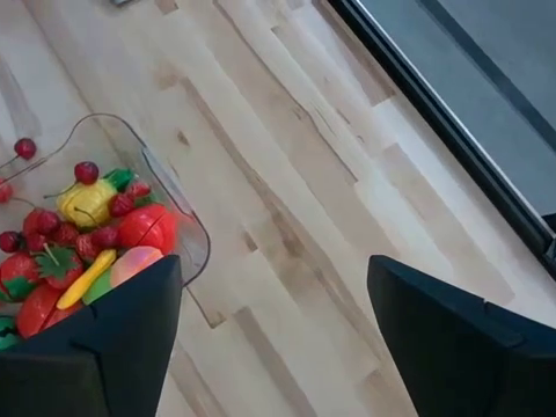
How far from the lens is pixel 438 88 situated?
5.201 ft

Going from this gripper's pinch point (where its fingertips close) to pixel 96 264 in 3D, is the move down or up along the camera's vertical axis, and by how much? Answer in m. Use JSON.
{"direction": "down", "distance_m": 0.033}

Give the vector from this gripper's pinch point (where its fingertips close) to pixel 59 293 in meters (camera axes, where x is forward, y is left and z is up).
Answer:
(0.209, 0.194, -0.057)

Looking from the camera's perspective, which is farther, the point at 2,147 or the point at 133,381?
the point at 2,147

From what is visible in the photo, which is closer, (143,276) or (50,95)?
(143,276)

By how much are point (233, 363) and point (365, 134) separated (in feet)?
1.006

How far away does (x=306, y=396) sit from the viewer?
382 mm

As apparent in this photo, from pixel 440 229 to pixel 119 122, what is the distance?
1.299ft

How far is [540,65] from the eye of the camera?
5.644ft

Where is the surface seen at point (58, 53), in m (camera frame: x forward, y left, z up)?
(0.439, 0.268, 0.189)

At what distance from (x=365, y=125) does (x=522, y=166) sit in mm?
1357

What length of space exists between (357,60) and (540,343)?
497 mm

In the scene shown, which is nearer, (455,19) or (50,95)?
(50,95)

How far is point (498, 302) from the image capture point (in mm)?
445

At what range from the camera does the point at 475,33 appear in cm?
171.5

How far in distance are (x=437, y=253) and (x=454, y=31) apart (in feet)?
5.255

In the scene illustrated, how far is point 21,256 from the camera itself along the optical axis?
1.093ft

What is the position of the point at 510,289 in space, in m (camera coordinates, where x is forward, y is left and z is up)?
(0.452, -0.265, -0.092)

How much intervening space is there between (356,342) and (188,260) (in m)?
0.198

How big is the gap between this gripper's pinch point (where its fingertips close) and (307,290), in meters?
0.312

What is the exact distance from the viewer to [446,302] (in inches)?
3.14

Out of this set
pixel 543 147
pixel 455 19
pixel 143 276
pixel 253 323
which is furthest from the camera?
pixel 455 19

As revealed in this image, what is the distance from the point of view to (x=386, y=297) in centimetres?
10.1

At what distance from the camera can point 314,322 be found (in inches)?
15.92

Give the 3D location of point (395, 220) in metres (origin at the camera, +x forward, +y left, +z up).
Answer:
(0.452, -0.136, -0.014)

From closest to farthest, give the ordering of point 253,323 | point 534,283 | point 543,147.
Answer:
point 253,323 → point 534,283 → point 543,147

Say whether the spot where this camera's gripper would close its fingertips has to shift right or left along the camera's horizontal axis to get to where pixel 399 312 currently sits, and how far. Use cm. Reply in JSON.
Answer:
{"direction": "right", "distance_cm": 2.7}
